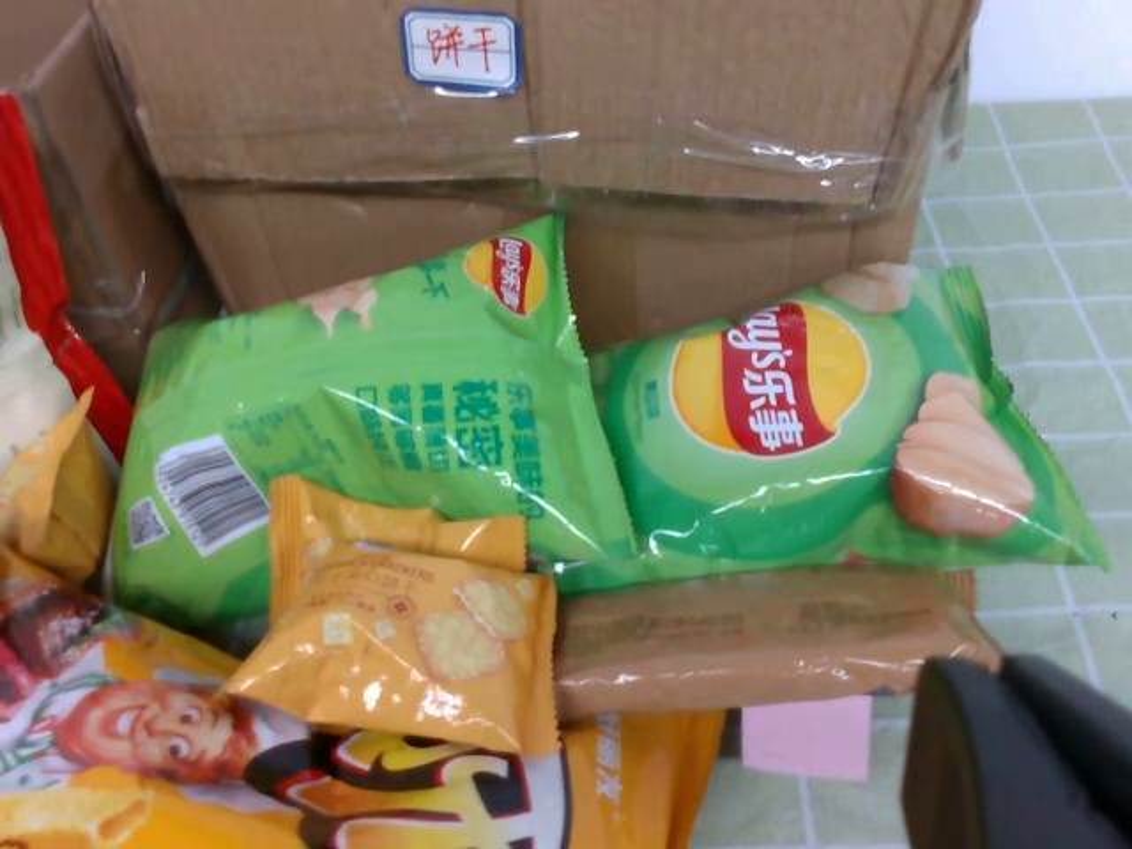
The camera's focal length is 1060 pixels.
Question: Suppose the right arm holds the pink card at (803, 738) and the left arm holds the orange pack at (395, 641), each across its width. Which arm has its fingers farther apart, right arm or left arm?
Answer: left arm

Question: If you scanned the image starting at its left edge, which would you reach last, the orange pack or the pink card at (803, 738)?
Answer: the pink card

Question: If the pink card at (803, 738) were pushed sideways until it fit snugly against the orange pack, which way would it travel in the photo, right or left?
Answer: left

